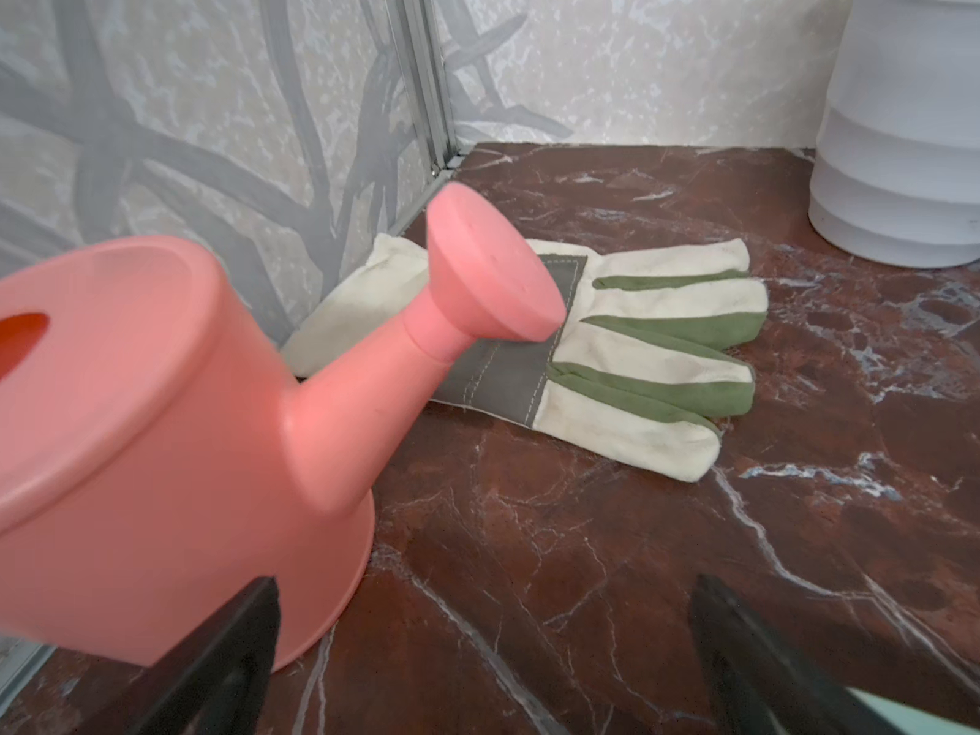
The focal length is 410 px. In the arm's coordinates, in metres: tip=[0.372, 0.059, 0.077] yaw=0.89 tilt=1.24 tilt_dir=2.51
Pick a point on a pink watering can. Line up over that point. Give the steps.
Pink watering can: pixel (119, 445)
Spot straight below the gripper: (509, 664)
Error right in the image ≈ -0.066 m
Error up in the image ≈ 0.016 m
Image right, in the arm's axes = (cos(yaw), sin(yaw)) = (cos(0.89), sin(0.89)) = (0.629, 0.777)
Image up, in the arm's axes = (-sin(yaw), cos(yaw)) = (-0.777, 0.629)
Move = error right * image right + error up * image up = -0.066 * (0.629, 0.777) + 0.016 * (-0.777, 0.629) = (-0.054, -0.041) m
Goal = tip + move = (0.372, 0.059) + (-0.054, -0.041) = (0.318, 0.018) m
Distance to move = sqrt((-0.054)^2 + (-0.041)^2) = 0.068 m
Lined up before moving (within 0.02 m)? 0.068 >= 0.02, so no
